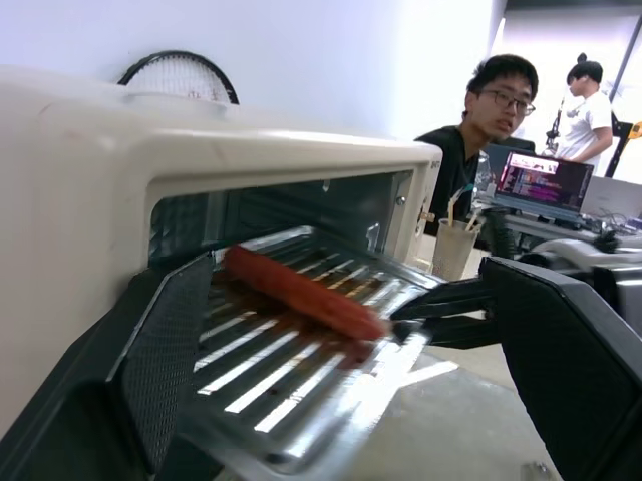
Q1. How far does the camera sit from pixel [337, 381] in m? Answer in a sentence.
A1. In camera coordinates, pixel [337, 381] has a depth of 0.178 metres.

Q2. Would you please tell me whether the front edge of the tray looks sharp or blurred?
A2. It looks blurred.

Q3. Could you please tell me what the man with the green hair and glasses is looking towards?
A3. His hair is black, not green; he is looking towards the camera.

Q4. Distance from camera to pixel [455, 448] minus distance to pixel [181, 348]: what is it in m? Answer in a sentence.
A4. The extra depth of pixel [455, 448] over pixel [181, 348] is 0.213 metres.

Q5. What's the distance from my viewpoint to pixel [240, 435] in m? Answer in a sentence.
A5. Pixel [240, 435] sits 0.134 metres from the camera.

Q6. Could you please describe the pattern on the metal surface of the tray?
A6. The tray has a series of parallel ridges or slats running across it.

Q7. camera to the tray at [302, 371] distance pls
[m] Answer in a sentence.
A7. The tray at [302, 371] has a depth from the camera of 0.180 metres.

